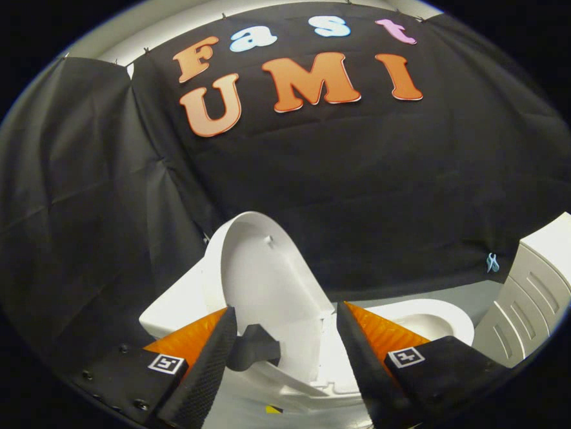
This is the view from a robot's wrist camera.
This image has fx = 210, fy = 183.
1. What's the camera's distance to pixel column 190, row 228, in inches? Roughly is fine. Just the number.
41
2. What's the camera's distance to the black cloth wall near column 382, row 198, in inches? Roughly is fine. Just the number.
35
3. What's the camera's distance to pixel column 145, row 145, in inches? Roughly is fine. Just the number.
34
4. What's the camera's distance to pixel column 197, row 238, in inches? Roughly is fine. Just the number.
42
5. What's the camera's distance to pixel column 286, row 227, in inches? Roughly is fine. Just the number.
41
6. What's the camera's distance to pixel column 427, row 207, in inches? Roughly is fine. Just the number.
34
